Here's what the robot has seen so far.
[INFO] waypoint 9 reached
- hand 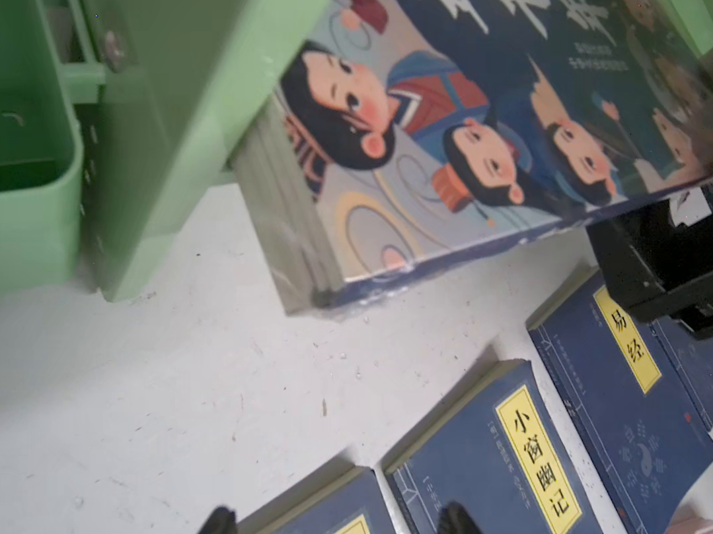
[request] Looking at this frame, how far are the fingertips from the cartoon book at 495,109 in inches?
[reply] The cartoon book at 495,109 is 4.2 inches away.
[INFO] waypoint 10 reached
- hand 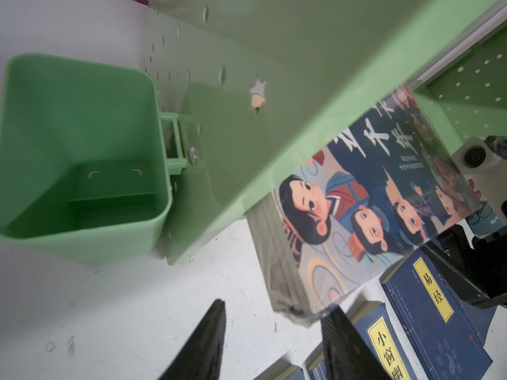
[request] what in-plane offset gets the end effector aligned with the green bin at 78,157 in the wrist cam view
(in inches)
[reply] Approximately 5.9 inches left and 1.2 inches up.
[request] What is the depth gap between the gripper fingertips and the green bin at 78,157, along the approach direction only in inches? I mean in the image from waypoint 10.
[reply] 3.9 inches forward.
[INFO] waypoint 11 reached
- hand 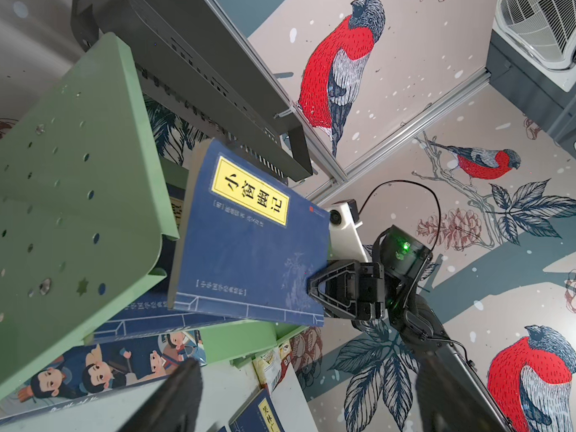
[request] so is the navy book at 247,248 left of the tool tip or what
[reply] Yes
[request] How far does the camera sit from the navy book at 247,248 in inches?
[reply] Depth: 9.6 inches.
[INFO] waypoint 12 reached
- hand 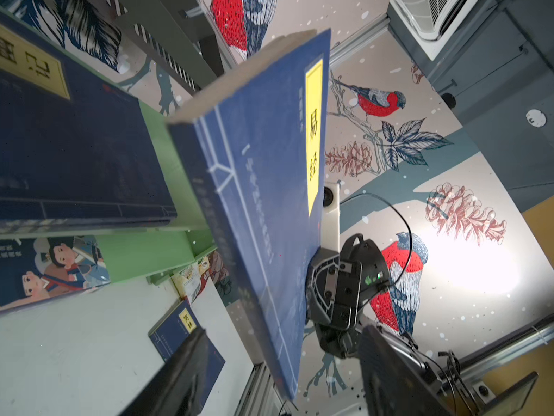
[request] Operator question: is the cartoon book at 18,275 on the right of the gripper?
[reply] No
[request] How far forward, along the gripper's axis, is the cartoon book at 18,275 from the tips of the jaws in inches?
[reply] The cartoon book at 18,275 is 4.3 inches ahead.
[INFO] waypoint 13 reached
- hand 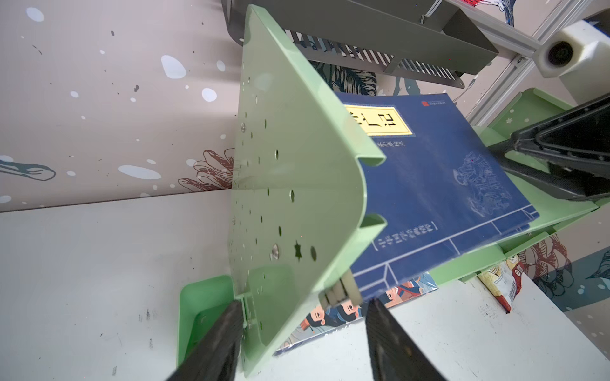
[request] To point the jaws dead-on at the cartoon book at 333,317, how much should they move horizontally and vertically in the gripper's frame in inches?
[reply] Just 1.3 inches right and 5.4 inches down.
